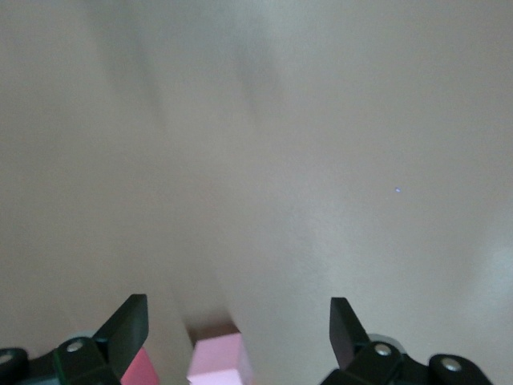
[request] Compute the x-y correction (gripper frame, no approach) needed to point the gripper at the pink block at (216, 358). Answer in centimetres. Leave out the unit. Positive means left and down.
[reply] [+4.2, +15.3]
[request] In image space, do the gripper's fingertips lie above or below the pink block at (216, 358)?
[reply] above
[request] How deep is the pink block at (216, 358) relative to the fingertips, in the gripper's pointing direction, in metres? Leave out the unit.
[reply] 0.196
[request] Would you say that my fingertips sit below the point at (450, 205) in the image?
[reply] yes
